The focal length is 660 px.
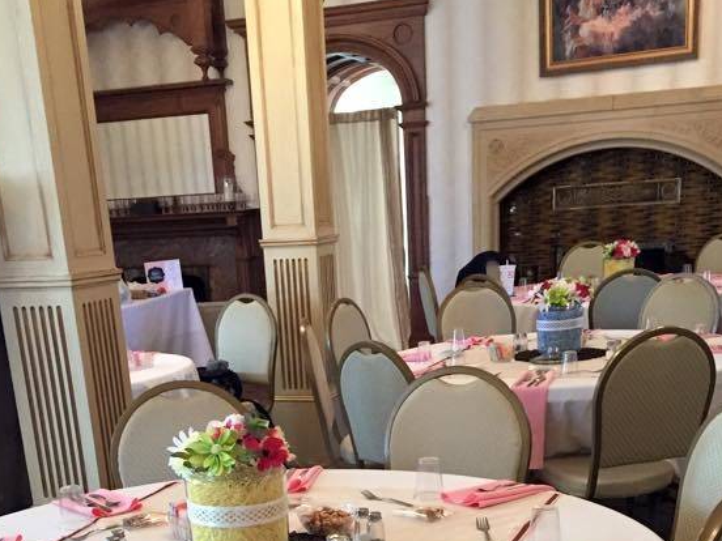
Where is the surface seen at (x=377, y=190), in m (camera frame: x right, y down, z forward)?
(0.17, -0.88, 7.24)

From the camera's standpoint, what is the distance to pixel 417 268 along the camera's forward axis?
257 inches

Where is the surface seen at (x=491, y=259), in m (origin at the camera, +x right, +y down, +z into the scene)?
(1.06, -0.09, 5.46)

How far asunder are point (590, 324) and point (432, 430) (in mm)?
2402

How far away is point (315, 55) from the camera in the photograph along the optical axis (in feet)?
11.9

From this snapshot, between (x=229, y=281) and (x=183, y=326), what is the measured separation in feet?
4.78

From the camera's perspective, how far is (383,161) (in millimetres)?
7131

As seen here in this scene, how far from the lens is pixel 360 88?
7624mm

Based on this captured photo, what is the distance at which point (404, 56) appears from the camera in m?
6.30

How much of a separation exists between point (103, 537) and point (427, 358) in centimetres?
177

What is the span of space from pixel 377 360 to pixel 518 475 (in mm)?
695

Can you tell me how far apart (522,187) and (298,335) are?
347 centimetres

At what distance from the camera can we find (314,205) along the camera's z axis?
3.58 meters

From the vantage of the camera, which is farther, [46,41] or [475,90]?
[475,90]

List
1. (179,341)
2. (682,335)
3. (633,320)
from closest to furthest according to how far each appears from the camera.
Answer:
(682,335) < (633,320) < (179,341)

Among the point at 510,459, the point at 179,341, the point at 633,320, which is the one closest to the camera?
the point at 510,459

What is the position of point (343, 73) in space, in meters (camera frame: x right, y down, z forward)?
(-0.20, -2.16, 7.28)

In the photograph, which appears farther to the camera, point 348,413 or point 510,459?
point 348,413

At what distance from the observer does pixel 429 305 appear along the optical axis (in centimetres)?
497

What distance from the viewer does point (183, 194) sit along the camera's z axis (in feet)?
22.4

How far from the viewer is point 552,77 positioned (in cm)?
605

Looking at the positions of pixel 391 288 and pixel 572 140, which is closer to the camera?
pixel 572 140

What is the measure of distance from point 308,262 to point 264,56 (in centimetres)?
114
